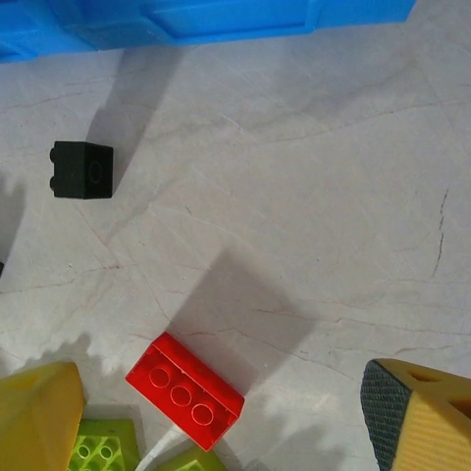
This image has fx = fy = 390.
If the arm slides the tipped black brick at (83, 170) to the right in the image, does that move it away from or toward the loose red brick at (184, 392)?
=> Toward.
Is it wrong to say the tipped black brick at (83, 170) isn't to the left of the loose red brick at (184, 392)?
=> Yes.
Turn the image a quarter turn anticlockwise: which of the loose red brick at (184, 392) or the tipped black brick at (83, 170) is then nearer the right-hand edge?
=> The loose red brick.
